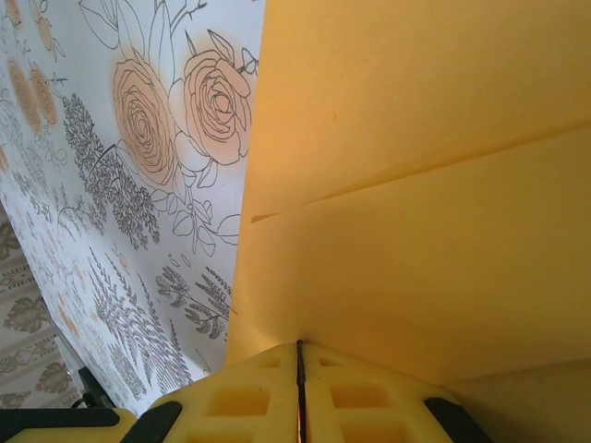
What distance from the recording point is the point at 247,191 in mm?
86

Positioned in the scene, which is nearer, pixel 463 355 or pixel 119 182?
pixel 463 355

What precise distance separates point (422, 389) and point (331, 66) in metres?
0.059

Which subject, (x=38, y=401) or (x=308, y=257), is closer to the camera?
(x=308, y=257)

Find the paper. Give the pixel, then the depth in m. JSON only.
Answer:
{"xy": [416, 185], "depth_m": 0.055}

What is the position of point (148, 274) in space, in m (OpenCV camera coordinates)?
(-0.066, 0.024, 0.159)

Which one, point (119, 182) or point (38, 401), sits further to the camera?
point (38, 401)

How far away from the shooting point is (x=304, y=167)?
2.77 inches

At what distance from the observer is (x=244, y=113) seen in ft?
0.254

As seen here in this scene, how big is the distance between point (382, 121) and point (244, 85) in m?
0.033

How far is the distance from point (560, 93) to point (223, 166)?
0.228 feet

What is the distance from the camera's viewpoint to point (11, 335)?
1.948 feet

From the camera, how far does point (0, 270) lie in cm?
56.5

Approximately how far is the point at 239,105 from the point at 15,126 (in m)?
0.256

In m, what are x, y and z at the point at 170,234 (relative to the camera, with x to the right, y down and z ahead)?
(-0.045, 0.005, 0.127)

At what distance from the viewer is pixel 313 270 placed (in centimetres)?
7.9

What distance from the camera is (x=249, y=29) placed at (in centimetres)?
6.8

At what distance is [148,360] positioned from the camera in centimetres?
21.7
